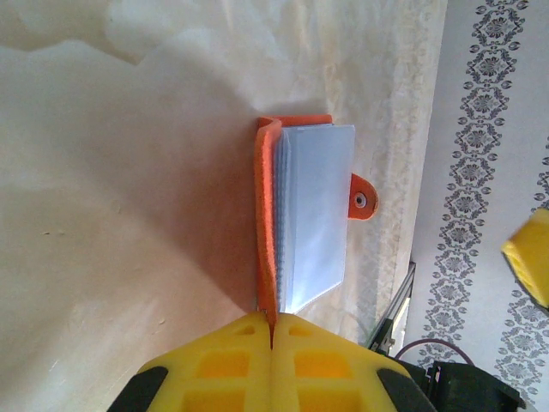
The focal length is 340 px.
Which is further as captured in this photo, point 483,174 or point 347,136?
point 483,174

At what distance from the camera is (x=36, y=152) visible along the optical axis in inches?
2.93

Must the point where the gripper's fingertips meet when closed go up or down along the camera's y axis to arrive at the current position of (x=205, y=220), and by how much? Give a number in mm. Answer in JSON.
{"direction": "up", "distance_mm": 30}

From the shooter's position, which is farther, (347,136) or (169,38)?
(347,136)

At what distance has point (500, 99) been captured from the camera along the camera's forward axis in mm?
563

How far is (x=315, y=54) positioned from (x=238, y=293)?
5.05 inches

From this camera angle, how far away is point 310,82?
17.8 cm

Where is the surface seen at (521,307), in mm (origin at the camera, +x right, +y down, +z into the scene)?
(454, 177, 598)

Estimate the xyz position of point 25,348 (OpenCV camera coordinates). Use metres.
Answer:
(-0.058, 0.033, 0.079)

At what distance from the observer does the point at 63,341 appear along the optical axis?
0.087 m

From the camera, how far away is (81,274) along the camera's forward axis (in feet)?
0.288

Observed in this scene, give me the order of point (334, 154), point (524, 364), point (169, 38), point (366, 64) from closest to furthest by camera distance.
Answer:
1. point (169, 38)
2. point (334, 154)
3. point (366, 64)
4. point (524, 364)

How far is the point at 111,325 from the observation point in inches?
3.87

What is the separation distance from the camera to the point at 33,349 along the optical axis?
0.081 metres

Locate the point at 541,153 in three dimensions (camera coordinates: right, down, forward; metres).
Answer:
(0.447, -0.091, 0.546)

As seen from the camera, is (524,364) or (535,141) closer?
(535,141)

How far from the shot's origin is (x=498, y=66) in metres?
0.555

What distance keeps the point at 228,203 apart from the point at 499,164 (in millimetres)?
613

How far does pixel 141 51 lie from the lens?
0.303 feet

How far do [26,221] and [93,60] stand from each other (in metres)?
0.041

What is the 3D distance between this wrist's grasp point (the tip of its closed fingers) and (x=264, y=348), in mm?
23

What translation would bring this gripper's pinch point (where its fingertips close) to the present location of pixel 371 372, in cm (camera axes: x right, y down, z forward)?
(1.8, -0.4, -3.1)

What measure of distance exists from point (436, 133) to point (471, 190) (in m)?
0.123

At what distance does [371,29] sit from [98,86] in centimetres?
22.4

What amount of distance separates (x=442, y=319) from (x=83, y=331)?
2.400ft

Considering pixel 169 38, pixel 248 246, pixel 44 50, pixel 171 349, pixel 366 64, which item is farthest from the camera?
pixel 366 64

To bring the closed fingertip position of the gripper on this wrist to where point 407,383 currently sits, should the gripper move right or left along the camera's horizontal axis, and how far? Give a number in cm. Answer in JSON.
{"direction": "right", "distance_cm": 2.4}
